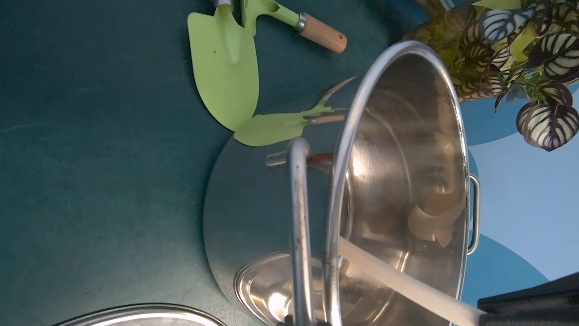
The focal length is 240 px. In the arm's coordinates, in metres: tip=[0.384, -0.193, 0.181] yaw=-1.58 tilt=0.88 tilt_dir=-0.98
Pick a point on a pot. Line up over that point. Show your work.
Pot: pixel (389, 189)
Spot straight below the gripper: (309, 317)
Gap right in the image ~ 0.228 m
Gap up in the image ~ 0.037 m
Image right, in the arm's axes = (cos(yaw), sin(yaw)) = (cos(-1.58), sin(-1.58)) = (-0.009, -1.000)
Image up, in the arm's axes = (-sin(yaw), cos(yaw)) = (1.000, -0.009)
Move = gap right * image right + gap up * image up = 0.228 * (-0.009, -1.000) + 0.037 * (1.000, -0.009) = (0.035, -0.228) m
Target = tip + move = (0.384, -0.193) + (0.035, -0.228) = (0.419, -0.421) m
Distance to move = sqrt(0.035**2 + (-0.228)**2) = 0.231 m
Lined up to begin with (within 0.02 m)? 0.231 >= 0.02, so no
